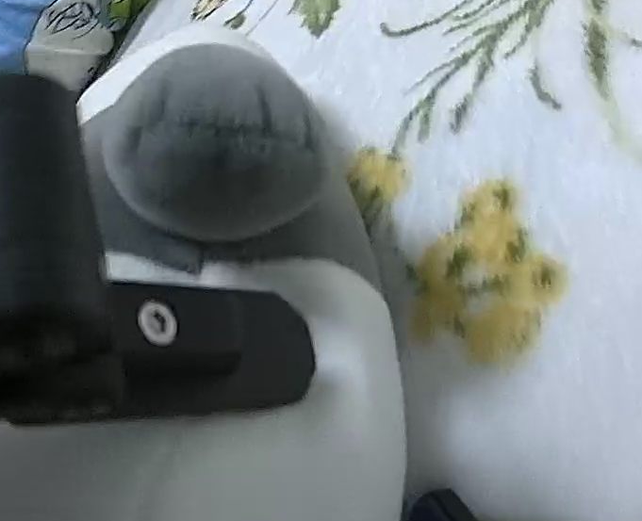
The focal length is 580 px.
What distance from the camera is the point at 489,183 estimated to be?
5.14 inches

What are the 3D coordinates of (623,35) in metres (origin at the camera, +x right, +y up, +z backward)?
(0.074, 0.053, -0.116)

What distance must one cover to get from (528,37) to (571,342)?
8.3 centimetres

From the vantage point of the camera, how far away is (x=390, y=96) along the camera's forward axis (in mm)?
174

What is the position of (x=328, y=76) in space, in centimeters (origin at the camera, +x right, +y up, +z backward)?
(0.5, 6.7, -20.6)

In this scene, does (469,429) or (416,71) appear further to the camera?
(416,71)

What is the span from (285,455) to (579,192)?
7.9 centimetres

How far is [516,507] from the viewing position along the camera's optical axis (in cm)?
9.2

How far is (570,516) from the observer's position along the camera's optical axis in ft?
0.276

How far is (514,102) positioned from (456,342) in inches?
2.41

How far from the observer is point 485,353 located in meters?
0.112

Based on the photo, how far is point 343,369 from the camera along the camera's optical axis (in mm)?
98

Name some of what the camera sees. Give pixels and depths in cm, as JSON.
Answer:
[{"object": "plush toy", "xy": [167, 468], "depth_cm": 7.9}]

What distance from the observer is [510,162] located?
128mm

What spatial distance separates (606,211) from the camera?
10.5cm

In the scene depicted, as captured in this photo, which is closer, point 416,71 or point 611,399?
point 611,399

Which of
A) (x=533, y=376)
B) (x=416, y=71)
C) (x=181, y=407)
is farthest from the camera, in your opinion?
(x=416, y=71)

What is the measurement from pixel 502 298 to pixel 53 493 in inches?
3.60
